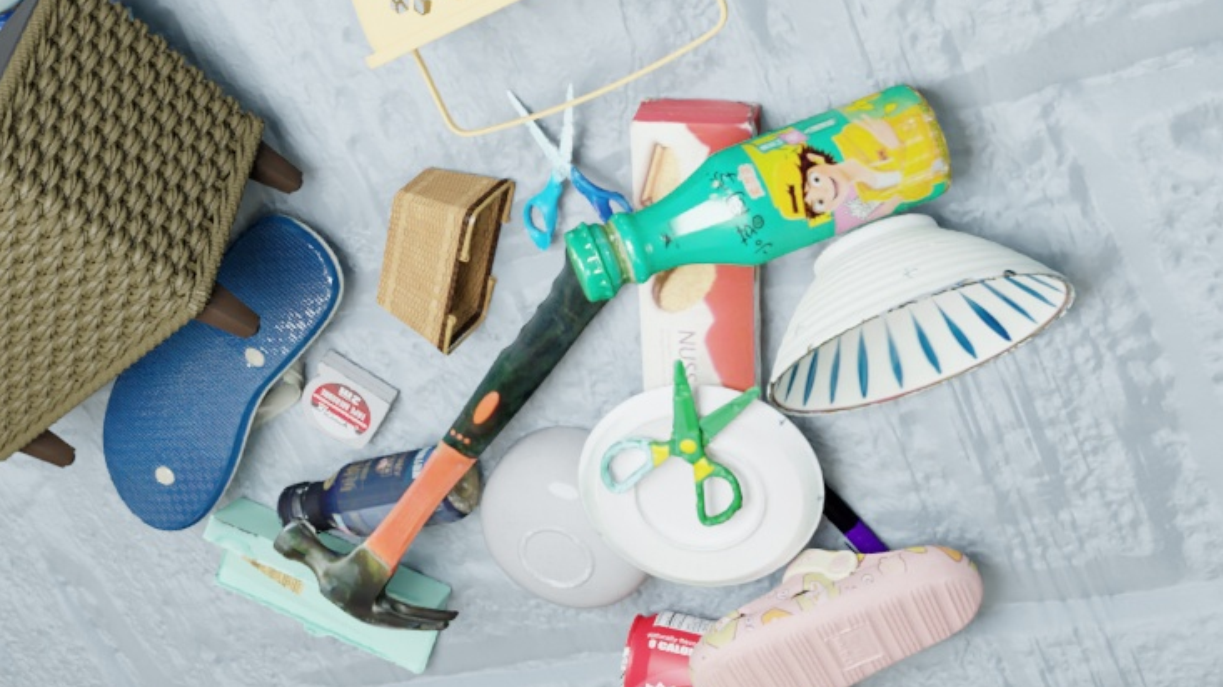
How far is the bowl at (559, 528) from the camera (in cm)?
106.6
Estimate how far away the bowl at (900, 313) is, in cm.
87.8
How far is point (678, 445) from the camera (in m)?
0.95
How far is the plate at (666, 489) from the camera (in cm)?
98.1
